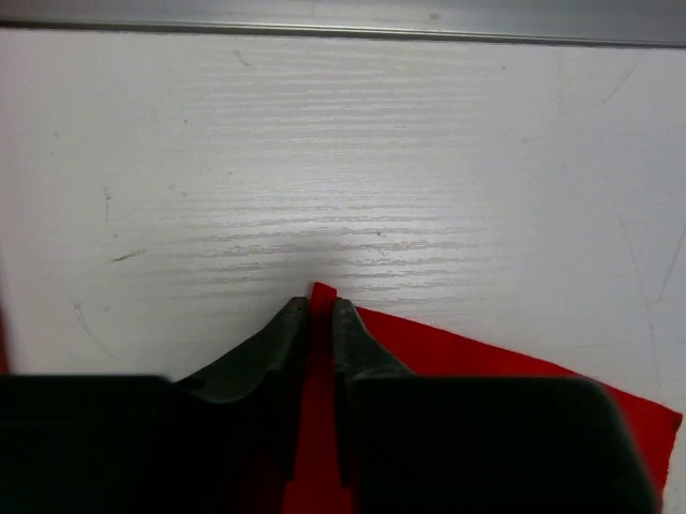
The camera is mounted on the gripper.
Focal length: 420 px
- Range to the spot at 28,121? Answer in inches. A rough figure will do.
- It's roughly 6 in from the lens.
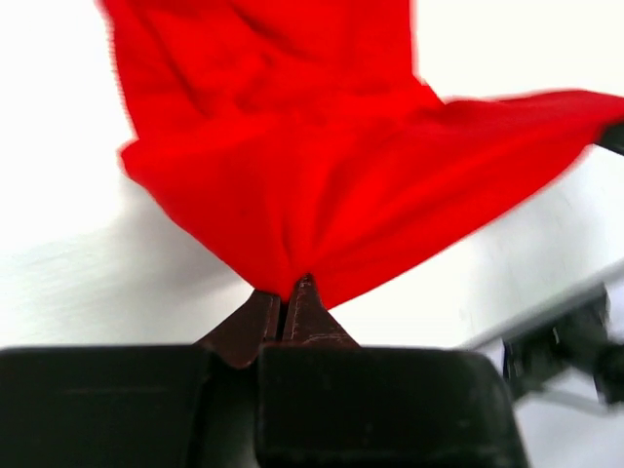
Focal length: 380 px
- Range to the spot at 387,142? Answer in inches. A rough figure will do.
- It's roughly 11 in from the lens.
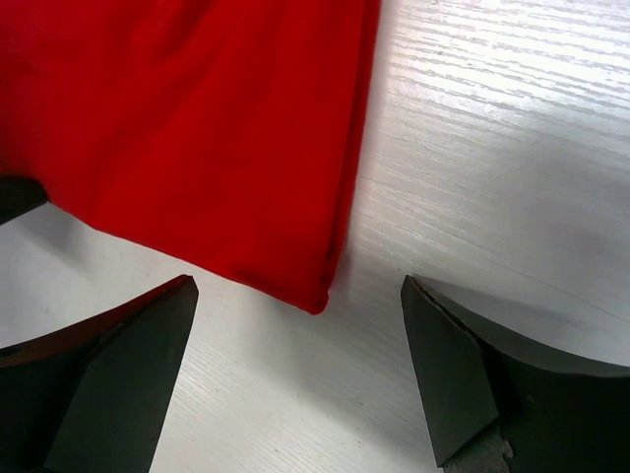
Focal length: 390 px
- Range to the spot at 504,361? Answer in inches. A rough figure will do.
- It's roughly 3 in from the lens.
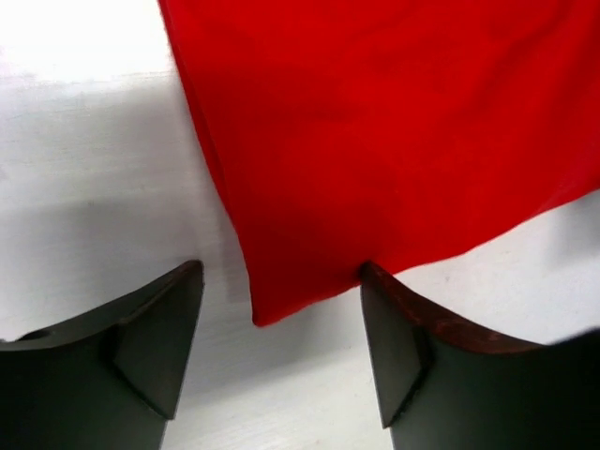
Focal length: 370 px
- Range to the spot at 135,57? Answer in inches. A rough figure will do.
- It's roughly 5 in from the lens.
